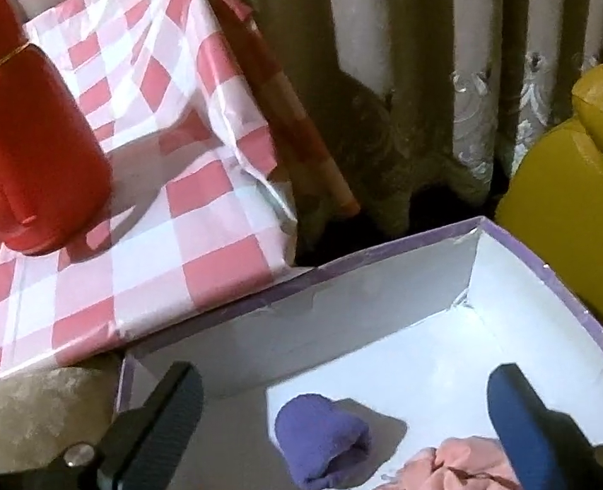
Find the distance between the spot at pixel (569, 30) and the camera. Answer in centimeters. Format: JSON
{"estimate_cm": 74.9}
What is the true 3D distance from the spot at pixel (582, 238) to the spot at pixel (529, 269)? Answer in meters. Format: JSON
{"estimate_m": 0.223}
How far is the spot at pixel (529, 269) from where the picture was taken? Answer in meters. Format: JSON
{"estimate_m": 0.295}
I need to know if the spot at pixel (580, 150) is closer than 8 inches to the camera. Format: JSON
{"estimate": false}
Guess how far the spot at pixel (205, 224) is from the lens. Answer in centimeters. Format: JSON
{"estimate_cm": 33.3}
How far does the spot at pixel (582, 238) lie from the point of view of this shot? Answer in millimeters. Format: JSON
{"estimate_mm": 443}
